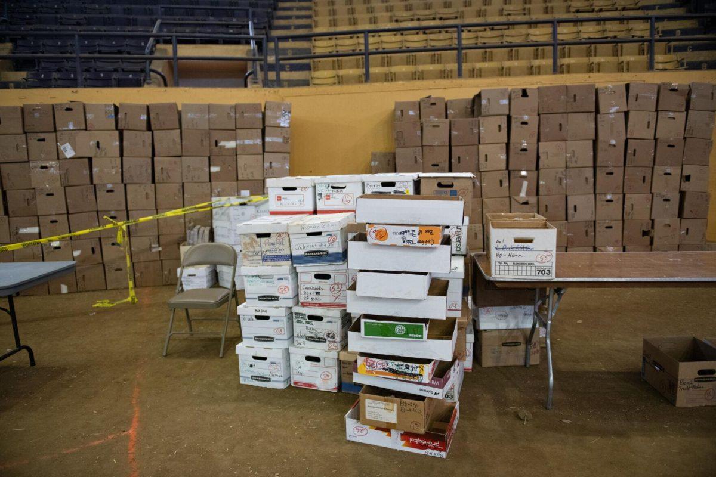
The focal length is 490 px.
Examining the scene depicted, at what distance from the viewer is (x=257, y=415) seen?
2809 mm

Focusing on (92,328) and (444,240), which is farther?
(92,328)

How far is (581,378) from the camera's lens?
3.13 metres

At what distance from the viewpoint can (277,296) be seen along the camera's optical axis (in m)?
3.12

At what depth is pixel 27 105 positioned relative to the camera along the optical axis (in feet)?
17.9

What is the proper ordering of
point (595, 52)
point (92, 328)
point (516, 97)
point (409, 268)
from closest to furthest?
point (409, 268) → point (92, 328) → point (516, 97) → point (595, 52)

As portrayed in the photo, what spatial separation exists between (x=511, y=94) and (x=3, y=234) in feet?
19.5

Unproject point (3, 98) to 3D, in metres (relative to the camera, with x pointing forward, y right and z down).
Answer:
(6.00, -4.37, -1.72)

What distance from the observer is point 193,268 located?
5.31 meters

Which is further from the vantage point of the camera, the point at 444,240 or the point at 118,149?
the point at 118,149

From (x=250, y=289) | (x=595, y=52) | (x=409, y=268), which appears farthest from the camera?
(x=595, y=52)

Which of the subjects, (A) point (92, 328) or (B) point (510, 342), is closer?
(B) point (510, 342)

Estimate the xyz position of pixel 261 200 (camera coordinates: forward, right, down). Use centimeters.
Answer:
(532, -106, -42)

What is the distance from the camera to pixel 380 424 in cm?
243

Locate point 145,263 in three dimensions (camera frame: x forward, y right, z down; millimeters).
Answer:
(5766, -2511, 300)

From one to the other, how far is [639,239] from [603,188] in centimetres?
77

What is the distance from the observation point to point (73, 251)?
5.61 metres

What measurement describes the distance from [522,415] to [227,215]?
3.97 meters

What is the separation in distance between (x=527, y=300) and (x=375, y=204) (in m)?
1.48

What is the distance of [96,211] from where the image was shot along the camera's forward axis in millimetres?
5656

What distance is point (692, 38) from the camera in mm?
6398

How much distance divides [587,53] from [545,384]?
705cm

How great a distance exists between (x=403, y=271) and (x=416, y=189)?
3.88 ft
